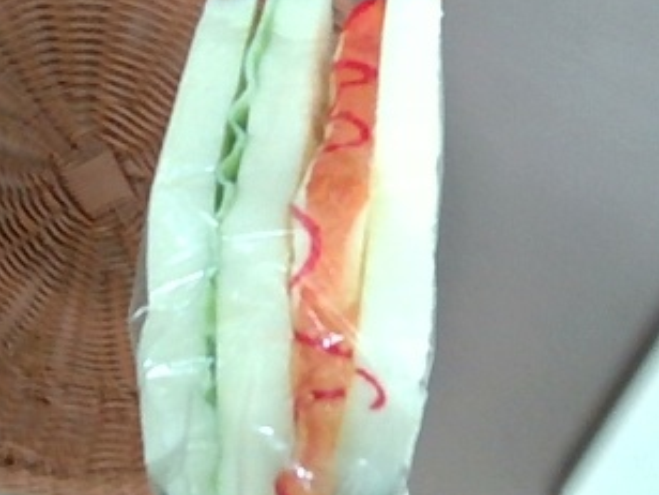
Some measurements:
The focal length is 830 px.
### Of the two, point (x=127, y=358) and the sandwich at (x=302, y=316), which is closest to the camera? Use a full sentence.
Depth-wise, of point (x=127, y=358) and the sandwich at (x=302, y=316), the nearer is the sandwich at (x=302, y=316).

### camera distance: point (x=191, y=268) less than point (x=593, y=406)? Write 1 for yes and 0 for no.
1

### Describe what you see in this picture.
A plastic-wrapped sandwich with pale bread, a green layer and an orange-red filling is seen close up, with brown wicker on one side and a grey surface on the other.

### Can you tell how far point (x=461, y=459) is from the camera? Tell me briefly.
The image puts point (x=461, y=459) at a depth of 43.6 cm.

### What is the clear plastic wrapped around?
The clear plastic is wrapped around a sandwich.

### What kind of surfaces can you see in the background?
There is brown woven wicker on the left and a plain grey surface on the right.

